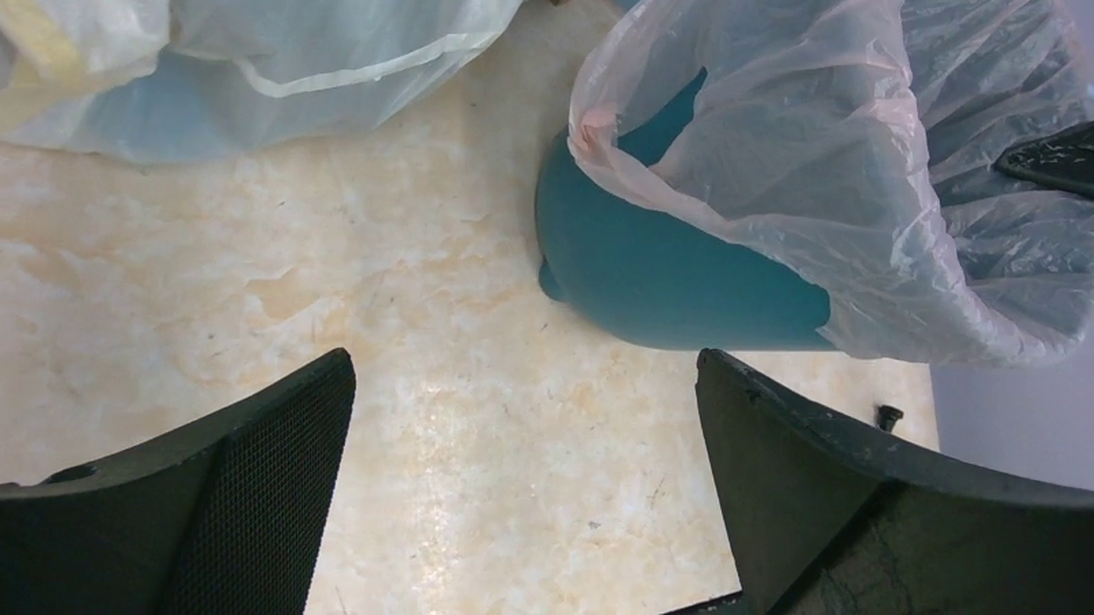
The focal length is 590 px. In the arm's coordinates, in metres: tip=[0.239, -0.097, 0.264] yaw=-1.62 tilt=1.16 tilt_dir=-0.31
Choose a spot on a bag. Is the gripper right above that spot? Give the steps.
Bag: pixel (887, 72)
Spot straight below the gripper: (314, 396)
Error right in the image ≈ 0.099 m
Error up in the image ≈ 0.089 m
Image right, in the arm's axes = (cos(yaw), sin(yaw)) = (cos(-1.62), sin(-1.62)) = (-0.049, -0.999)
Image up, in the arm's axes = (-sin(yaw), cos(yaw)) = (0.999, -0.049)
Move = error right · image right + error up · image up = 0.099 · (-0.049, -0.999) + 0.089 · (0.999, -0.049) = (0.084, -0.103) m
Target = tip + move = (0.239, -0.097) + (0.084, -0.103) = (0.323, -0.200) m
Distance to move = √(0.084² + (-0.103)²) = 0.133 m
Lined up (within 0.02 m)? 0.133 ≥ 0.02, so no
